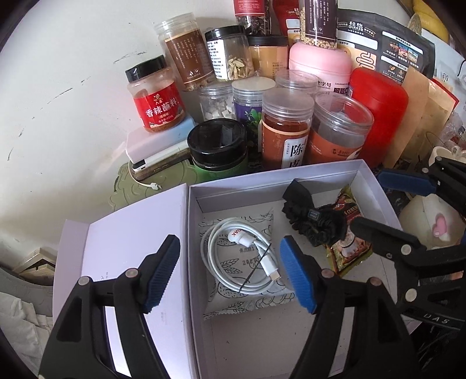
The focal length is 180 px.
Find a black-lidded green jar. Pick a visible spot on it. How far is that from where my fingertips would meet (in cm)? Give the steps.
Where the fingertips would meet: at (230, 234), depth ≈ 13.1 cm
Black-lidded green jar: at (218, 152), depth ≈ 19.0 cm
Forward = object depth − fingertip depth = 19.0 − 13.1 = 5.9 cm
Right of the fingertips ≈ -1.2 cm
Down from the fingertips ≈ -7.3 cm
Total distance = √(forward² + right² + down²) = √(5.9² + (-1.2)² + (-7.3)²) = 9.5 cm
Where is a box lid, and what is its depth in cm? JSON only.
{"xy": [125, 251], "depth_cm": 16.8}
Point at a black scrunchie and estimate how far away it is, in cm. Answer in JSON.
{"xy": [314, 222], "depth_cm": 16.5}
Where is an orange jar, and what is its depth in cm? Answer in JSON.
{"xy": [285, 128], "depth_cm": 17.7}
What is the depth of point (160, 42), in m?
0.175
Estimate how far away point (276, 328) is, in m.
0.136
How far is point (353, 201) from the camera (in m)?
0.179
